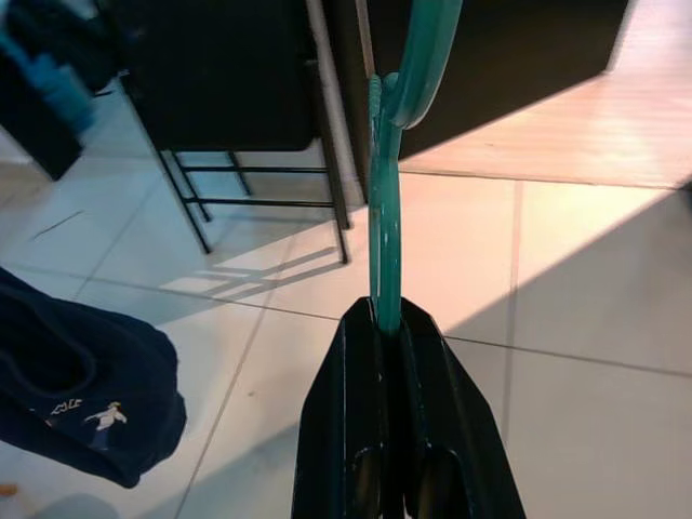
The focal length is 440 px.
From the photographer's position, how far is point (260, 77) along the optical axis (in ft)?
2.646

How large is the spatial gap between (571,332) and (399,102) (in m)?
0.906

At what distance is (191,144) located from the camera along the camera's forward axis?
0.930 m

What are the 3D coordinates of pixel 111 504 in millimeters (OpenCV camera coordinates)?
(-455, 496, 833)

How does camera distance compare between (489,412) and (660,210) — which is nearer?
(489,412)

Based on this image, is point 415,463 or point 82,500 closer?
point 415,463

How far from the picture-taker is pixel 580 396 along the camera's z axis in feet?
2.594

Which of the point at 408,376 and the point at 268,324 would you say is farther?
the point at 268,324

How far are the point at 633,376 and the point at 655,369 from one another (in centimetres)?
4.4

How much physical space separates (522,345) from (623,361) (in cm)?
17.7

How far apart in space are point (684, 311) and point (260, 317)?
881 millimetres

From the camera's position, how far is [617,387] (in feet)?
2.574

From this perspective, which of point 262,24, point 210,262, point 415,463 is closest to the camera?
point 415,463

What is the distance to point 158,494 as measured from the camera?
0.831 m

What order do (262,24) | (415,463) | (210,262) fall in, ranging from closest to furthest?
(415,463), (262,24), (210,262)

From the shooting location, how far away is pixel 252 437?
0.863 metres

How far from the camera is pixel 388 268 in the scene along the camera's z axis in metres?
0.084

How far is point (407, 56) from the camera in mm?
70

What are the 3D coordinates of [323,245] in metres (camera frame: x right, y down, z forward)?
(-0.057, -0.010, 1.120)

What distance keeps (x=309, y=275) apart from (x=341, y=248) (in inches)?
4.70

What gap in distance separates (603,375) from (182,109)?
97.0 cm

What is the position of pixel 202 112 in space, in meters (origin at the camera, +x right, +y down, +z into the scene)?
(-0.290, -0.277, 0.876)

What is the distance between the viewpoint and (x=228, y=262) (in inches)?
45.64
